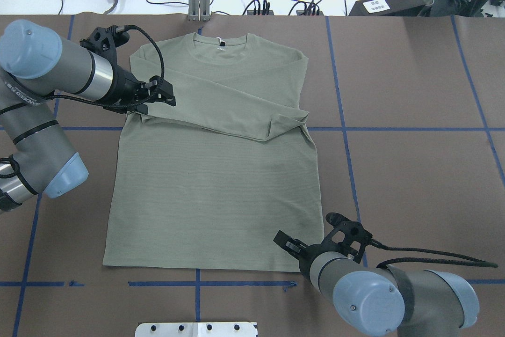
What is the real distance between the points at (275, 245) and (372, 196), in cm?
28.3
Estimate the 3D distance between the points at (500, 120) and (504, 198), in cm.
24.1
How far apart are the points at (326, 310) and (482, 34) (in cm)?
99.0
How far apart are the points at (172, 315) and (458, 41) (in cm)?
116.2
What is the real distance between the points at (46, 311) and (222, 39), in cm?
86.8
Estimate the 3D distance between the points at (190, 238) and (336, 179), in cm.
40.9
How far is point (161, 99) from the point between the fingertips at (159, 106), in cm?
7.0
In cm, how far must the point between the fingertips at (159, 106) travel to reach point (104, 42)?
18.2
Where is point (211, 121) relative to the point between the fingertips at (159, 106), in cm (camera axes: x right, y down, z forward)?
11.7, 0.9, 17.5
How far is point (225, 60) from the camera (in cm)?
97.7
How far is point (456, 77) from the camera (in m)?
0.975
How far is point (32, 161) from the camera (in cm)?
51.1
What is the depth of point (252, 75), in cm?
95.8
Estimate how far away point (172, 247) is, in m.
0.784
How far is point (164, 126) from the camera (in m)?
0.894
